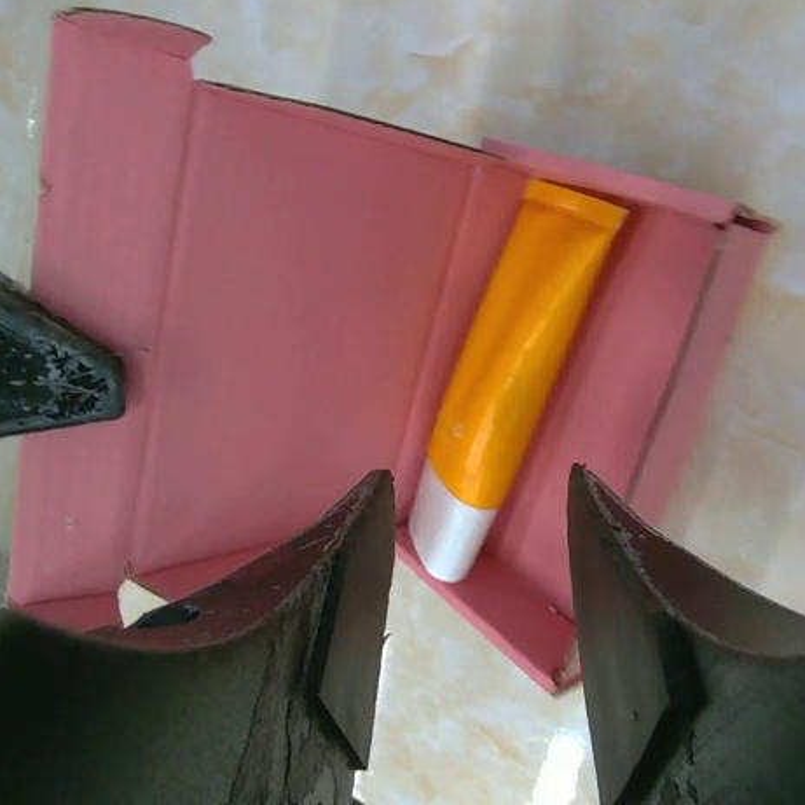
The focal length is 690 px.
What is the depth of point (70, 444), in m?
0.144
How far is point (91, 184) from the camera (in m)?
0.127
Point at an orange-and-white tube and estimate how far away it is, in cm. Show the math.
Pixel: (510, 360)
Edges: (423, 566), (579, 193)
Span in the image = √((579 - 423)² + (566 - 193)²) = 404 px
True span ≈ 11.8 cm
Distance = focal length · true span / span in the image = 690 · 11.8 / 404 = 20.2 cm
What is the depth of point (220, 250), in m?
0.149
